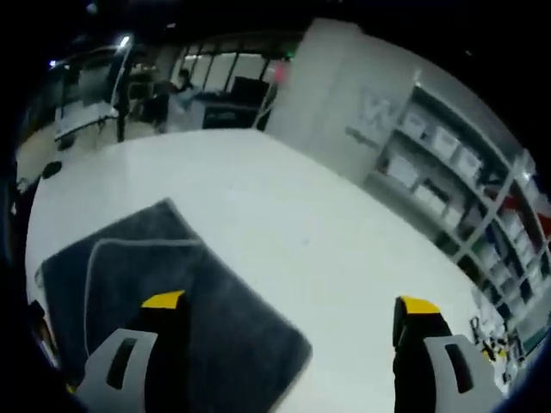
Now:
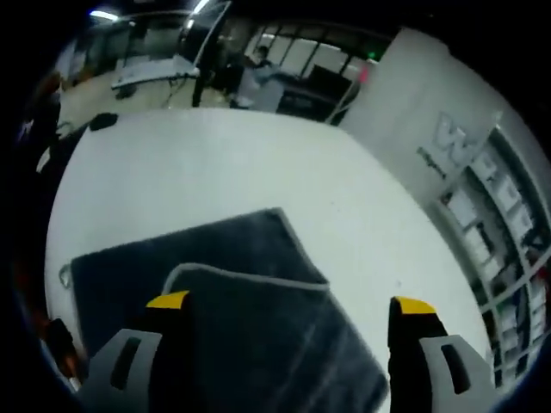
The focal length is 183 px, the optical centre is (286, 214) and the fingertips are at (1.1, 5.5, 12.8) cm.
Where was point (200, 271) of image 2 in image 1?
[110, 243]
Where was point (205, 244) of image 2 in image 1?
[118, 229]
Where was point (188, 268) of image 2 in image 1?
[103, 243]
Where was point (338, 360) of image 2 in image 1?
[218, 309]
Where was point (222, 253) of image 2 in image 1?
[128, 232]
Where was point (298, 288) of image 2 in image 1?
[175, 246]
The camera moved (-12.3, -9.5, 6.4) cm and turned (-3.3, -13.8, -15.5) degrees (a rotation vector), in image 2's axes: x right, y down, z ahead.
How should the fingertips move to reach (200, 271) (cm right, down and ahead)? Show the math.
Match in image 1: (110, 243)
Lens distortion: too large to triangulate
Estimated depth ≈ 18.2 cm
Right of the camera ≈ -9.6 cm
Down from the camera ≈ 6.4 cm
From the fingertips = (right, down, depth) − fingertips = (-9.6, 6.4, 18.2) − (1.1, 5.5, 12.8) = (-10.7, 0.9, 5.4) cm
Between the fingers? no
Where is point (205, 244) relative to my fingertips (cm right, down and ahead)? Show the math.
Match in image 1: (118, 229)
Lens distortion: too large to triangulate
Estimated depth ≈ 21.1 cm
Right of the camera ≈ -10.2 cm
Down from the camera ≈ 3.8 cm
From the fingertips = (right, down, depth) − fingertips = (-10.2, 3.8, 21.1) − (1.1, 5.5, 12.8) = (-11.3, -1.7, 8.3) cm
Between the fingers? no
